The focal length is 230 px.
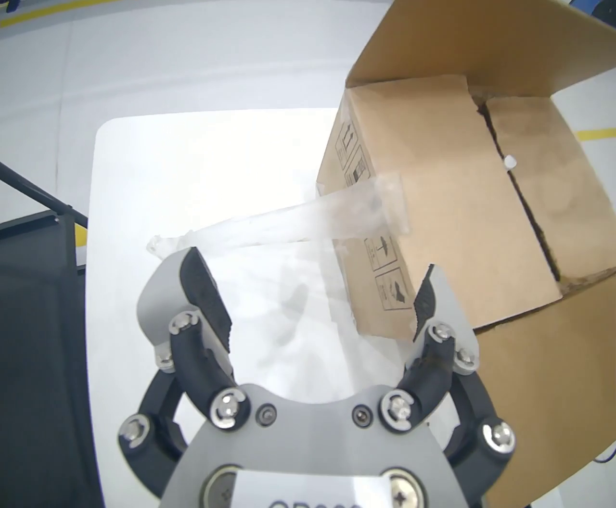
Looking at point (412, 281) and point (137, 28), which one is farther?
point (137, 28)

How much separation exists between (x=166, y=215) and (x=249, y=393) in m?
0.33

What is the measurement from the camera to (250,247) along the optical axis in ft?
1.05

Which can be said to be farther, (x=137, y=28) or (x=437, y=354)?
(x=137, y=28)

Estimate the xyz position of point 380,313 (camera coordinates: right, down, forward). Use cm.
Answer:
(6.6, 5.9, 22.9)

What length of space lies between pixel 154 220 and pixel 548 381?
0.45 m

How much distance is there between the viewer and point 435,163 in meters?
0.19

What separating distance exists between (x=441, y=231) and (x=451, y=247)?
0.046 feet

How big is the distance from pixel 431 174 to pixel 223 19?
1.86 meters

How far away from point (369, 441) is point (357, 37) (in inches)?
80.20

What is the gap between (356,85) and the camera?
20.8 cm

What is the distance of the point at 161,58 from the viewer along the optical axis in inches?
44.52

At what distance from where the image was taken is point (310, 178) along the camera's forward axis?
36.4cm

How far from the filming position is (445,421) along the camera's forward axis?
0.28 metres

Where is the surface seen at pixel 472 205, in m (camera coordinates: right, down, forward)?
(0.131, -0.041, 0.187)

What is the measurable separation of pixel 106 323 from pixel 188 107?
3.905 feet

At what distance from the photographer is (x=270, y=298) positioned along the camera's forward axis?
30.7cm

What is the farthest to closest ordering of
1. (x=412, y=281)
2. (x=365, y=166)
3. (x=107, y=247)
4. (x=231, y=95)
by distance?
(x=231, y=95)
(x=107, y=247)
(x=365, y=166)
(x=412, y=281)

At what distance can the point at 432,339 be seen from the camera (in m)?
0.08

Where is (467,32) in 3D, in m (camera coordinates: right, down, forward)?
(0.122, -0.178, 0.167)

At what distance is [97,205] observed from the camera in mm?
299

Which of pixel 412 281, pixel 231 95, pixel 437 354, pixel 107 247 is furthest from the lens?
pixel 231 95

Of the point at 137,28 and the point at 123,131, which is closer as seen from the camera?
the point at 123,131
